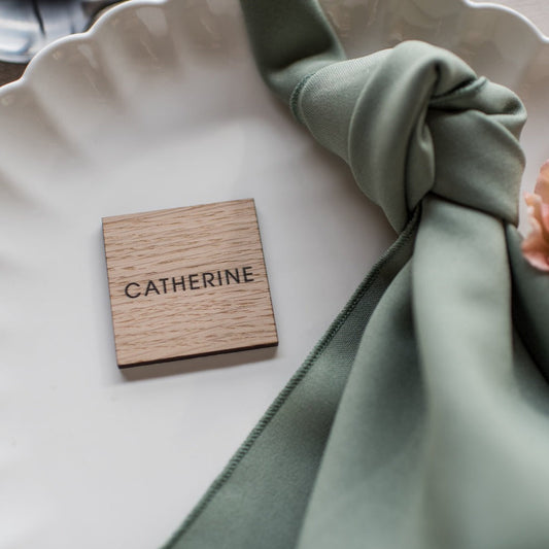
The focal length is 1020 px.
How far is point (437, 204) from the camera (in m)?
0.307
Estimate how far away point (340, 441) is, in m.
0.294
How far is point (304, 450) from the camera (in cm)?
30.7
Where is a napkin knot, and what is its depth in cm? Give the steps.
Pixel: (418, 130)
Opposite edges: (301, 82), (521, 171)
Span in the image = √((521 − 301)² + (171 − 82)²) = 237 px
True span ≈ 7.0 cm
Distance from the camera = focal length × true span ÷ span in the image = 1020 × 7.0 ÷ 237 = 30.1 cm
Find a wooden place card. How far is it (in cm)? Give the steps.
Pixel: (187, 282)
Opposite edges: (109, 290), (266, 274)
Span in the image = √((266 − 109)² + (290 − 274)²) = 158 px
True span ≈ 5.0 cm
Distance from the camera = focal length × true span ÷ span in the image = 1020 × 5.0 ÷ 158 = 32.3 cm
